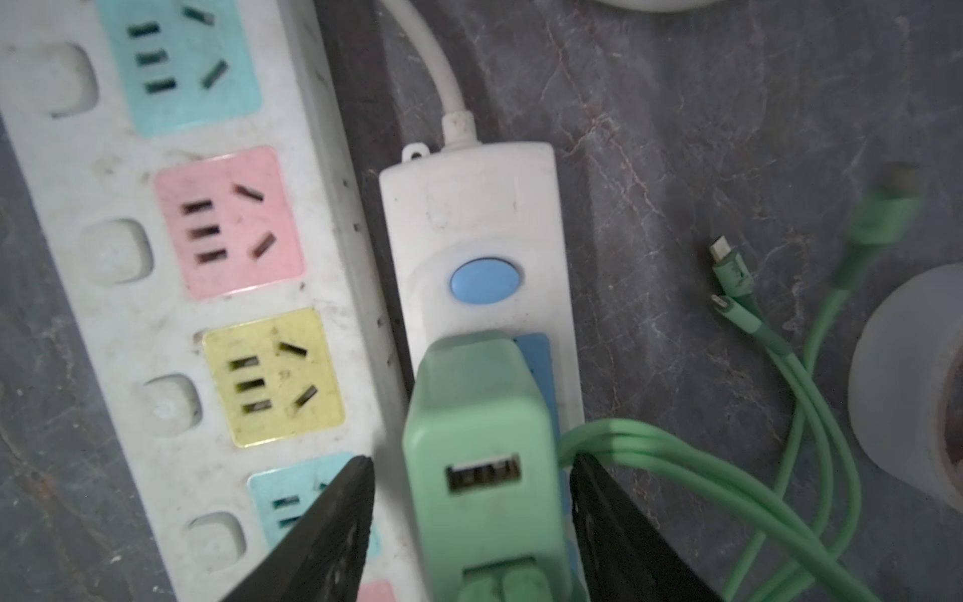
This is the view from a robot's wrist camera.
Q1. wrist cam: the green plug at (480, 417) above or below the jaws' center line, how far
Round it.
A1. Up 4cm

Q2. In gripper-forward terms, how far away is the small strip at (470, 209) from the tips? Round it.
A2. 4cm

Q3. Before grasping the small strip at (470, 209), what lateral and vertical alignment move is needed? Round it.
A3. Left 0cm, up 6cm

Q4. Give me the depth of the green plug at (480, 417). Round it.
A4. 6cm

